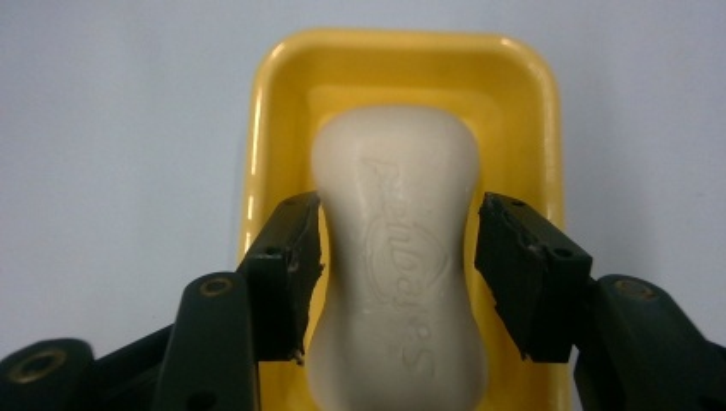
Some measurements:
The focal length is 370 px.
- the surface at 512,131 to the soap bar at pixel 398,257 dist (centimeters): 6.7
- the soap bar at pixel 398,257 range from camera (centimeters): 8.2
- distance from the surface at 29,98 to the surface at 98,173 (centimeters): 4.3
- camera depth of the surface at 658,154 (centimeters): 14.6
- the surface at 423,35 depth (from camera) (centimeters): 11.3
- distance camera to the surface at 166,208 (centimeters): 14.3
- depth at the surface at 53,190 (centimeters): 14.4
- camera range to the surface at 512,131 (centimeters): 12.1
